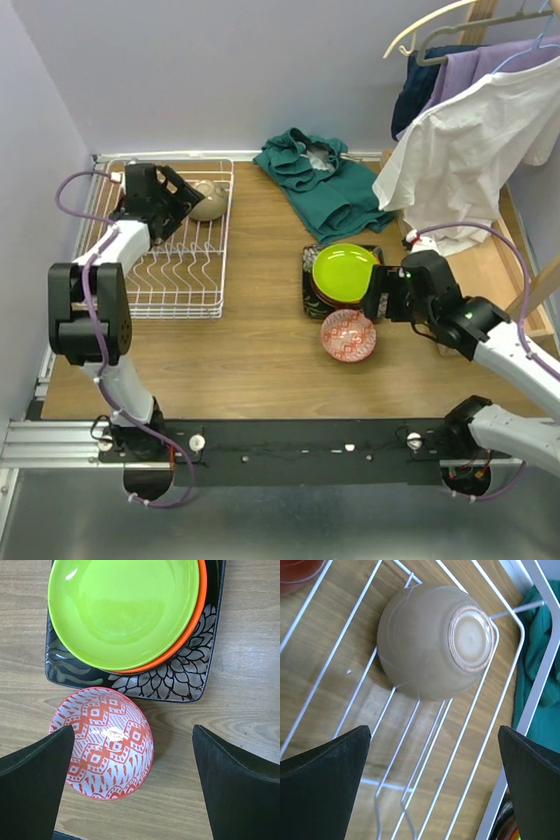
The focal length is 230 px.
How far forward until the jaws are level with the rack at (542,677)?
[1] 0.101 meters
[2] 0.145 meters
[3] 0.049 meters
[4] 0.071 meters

4

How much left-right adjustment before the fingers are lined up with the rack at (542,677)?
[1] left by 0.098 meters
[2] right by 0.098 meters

2

